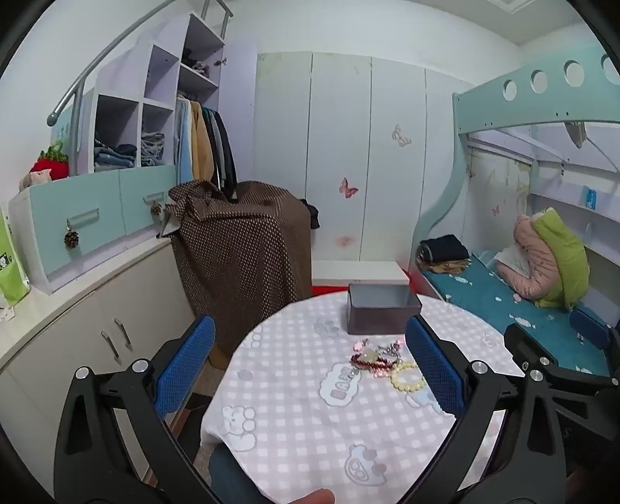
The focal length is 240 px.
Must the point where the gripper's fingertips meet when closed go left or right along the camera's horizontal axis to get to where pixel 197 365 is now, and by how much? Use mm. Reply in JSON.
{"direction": "left", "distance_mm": 49}

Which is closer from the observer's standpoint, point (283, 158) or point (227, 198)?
point (227, 198)

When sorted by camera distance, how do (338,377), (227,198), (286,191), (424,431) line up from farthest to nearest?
(227,198)
(286,191)
(338,377)
(424,431)

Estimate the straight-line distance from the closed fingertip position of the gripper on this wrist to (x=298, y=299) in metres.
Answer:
0.818

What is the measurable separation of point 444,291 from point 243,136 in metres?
1.513

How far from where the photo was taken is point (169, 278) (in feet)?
2.722

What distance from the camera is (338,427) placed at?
25.0cm

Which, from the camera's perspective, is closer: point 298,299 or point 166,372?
point 166,372

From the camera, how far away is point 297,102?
52.47 inches

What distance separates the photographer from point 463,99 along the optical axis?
111.2 cm

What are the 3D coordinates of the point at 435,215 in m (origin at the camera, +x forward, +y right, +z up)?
(1.502, 0.882, 0.238)

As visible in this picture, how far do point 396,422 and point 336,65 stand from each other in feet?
5.770

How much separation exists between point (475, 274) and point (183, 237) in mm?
1678

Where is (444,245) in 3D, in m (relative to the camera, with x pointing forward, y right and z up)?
(1.368, 0.867, 0.029)

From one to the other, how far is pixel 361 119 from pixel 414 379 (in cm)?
148.5

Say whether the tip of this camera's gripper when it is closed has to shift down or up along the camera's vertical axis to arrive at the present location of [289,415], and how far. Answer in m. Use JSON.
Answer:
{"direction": "down", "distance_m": 0.194}

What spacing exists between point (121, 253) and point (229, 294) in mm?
468

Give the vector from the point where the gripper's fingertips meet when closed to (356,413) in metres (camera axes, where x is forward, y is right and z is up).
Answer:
(0.143, 0.065, -0.195)

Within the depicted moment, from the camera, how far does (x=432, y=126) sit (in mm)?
1321

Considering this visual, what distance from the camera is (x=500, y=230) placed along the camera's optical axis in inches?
58.73

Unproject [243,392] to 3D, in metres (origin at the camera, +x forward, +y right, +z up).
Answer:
(0.304, -0.101, -0.216)

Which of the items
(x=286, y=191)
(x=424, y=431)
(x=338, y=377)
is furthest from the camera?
(x=286, y=191)

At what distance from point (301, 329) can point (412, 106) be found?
5.129ft

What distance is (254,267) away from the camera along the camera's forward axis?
0.866 meters

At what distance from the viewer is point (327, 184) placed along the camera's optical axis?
4.949ft

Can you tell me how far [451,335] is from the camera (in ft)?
1.368
